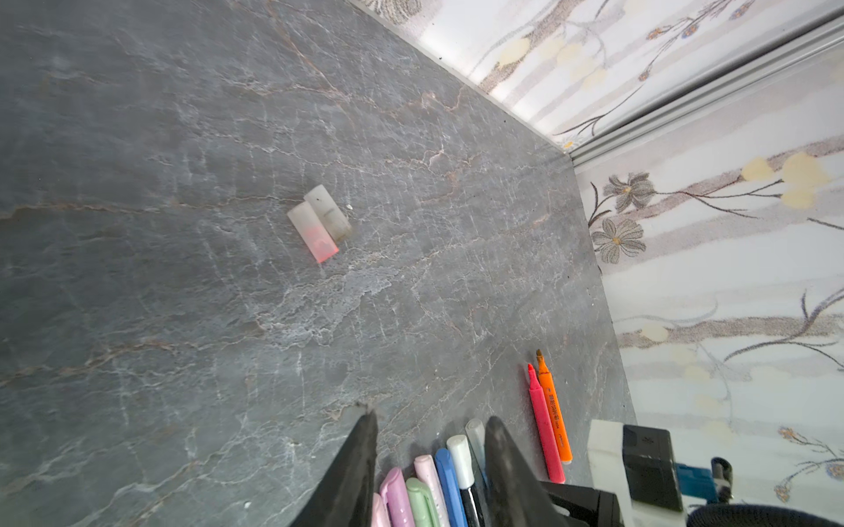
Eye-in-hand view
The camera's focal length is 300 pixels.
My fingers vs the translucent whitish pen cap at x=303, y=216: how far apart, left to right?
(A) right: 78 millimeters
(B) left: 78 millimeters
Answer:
B
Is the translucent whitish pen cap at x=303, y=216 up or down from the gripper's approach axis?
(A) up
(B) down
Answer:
A
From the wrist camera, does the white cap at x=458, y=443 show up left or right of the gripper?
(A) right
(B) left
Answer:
A
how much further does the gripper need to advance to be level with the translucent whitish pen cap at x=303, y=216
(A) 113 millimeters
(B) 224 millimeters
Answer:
A
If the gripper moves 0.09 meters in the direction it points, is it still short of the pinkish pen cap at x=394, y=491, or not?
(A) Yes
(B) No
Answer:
B
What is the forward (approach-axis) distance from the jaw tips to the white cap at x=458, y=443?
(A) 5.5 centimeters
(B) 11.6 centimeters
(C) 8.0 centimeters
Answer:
C
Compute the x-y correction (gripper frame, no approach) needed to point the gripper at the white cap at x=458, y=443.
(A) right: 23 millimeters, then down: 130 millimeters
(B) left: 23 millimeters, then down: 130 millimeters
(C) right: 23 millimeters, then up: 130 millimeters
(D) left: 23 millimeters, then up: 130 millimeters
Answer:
A
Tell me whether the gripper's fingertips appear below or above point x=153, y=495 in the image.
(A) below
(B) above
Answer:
B
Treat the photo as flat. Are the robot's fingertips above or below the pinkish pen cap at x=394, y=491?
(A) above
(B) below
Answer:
A
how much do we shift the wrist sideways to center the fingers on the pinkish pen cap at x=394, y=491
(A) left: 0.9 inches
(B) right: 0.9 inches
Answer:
A
